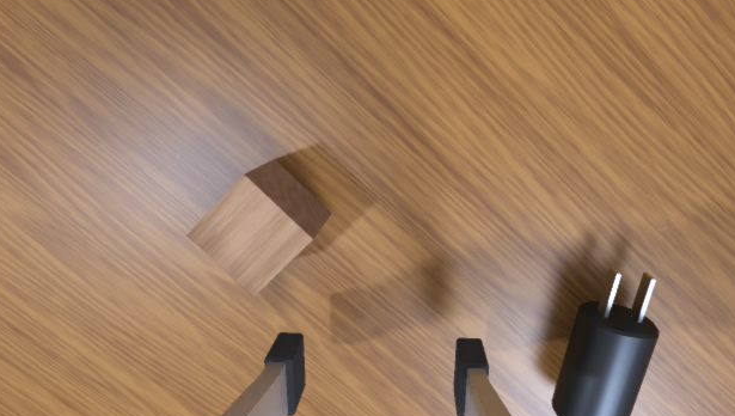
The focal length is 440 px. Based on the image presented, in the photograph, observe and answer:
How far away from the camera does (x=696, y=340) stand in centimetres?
17.1

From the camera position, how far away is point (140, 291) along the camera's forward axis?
0.644ft

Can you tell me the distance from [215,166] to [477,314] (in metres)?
0.121

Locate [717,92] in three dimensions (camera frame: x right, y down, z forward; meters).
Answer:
(0.124, -0.041, 0.146)

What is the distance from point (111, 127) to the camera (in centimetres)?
17.8

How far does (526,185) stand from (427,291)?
2.29 inches

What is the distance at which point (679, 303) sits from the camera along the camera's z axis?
0.168 meters

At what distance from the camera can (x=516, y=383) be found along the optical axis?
18.6 centimetres

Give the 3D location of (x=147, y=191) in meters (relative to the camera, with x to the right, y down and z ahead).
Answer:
(-0.087, -0.006, 0.183)

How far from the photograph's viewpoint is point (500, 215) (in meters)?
0.168

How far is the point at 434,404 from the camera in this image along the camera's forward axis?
0.194 meters

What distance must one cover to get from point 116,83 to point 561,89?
164 millimetres

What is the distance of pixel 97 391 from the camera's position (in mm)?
214
